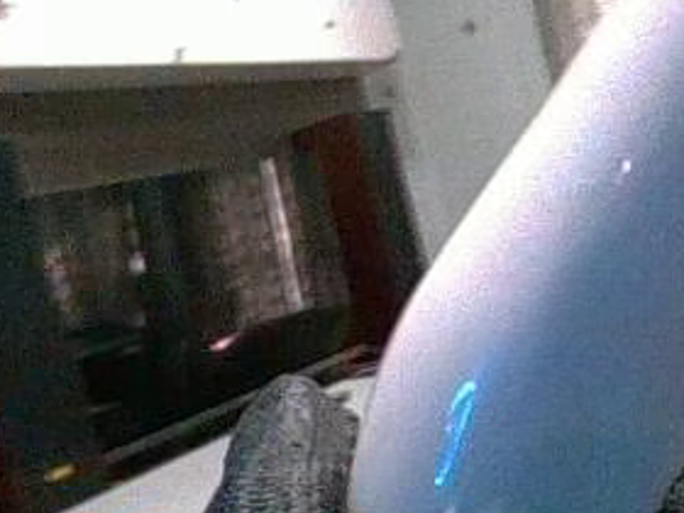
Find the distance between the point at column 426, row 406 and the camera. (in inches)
Estimated at 3 inches.

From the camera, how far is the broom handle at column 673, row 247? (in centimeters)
It's 7 centimeters away.

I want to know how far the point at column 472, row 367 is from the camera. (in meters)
Depth: 0.07 meters.

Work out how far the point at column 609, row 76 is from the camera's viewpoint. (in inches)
Roughly 3 inches.

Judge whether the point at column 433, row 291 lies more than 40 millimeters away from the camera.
Yes

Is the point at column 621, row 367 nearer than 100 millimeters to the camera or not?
Yes

